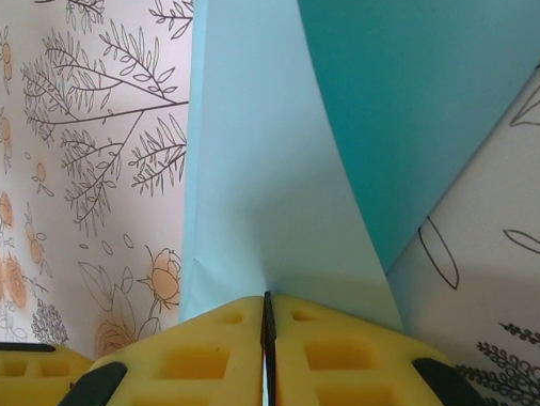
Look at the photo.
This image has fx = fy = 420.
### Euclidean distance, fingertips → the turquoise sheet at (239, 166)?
1.3 inches

